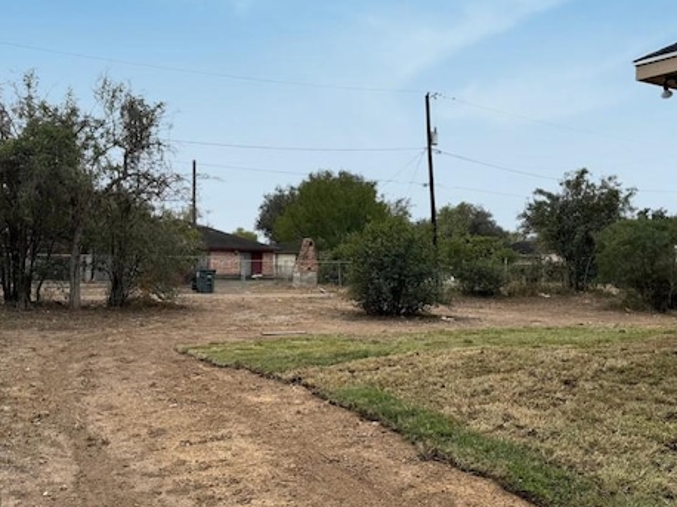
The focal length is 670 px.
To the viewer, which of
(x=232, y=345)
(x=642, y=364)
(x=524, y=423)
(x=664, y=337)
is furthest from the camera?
(x=232, y=345)

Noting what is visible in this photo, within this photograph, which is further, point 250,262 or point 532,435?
point 250,262

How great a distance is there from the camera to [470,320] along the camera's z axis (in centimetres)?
1679

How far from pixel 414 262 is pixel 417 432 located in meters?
12.6

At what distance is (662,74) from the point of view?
7021 mm

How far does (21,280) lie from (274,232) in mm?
46980

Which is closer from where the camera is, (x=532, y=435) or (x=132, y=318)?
(x=532, y=435)

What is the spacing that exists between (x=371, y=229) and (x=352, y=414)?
40.7 ft

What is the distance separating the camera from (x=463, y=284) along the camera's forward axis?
25530mm

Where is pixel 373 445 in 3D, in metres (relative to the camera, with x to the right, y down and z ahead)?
(0.26, 1.44, 4.94)

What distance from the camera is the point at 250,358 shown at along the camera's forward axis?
9059 millimetres

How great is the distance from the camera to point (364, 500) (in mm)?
3880

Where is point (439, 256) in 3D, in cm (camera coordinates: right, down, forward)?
(281, 9, 1853)

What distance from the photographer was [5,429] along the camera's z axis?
5.44m

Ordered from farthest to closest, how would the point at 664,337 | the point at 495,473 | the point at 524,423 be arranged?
the point at 664,337 → the point at 524,423 → the point at 495,473

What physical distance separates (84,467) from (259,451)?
1207mm

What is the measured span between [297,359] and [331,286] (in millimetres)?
24836

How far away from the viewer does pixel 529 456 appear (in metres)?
4.36

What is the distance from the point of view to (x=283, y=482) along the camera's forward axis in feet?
13.7

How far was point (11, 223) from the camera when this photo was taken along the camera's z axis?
1631cm

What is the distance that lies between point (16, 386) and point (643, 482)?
6430 millimetres

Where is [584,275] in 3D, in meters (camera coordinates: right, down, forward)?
(9.71, 0.89, 26.31)
